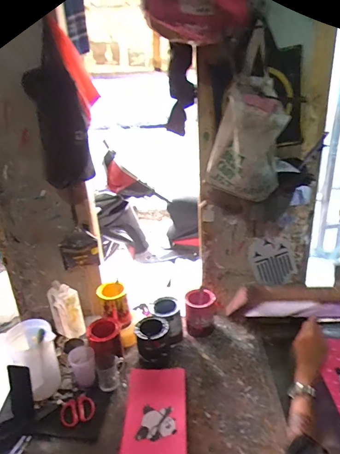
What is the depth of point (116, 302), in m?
1.231
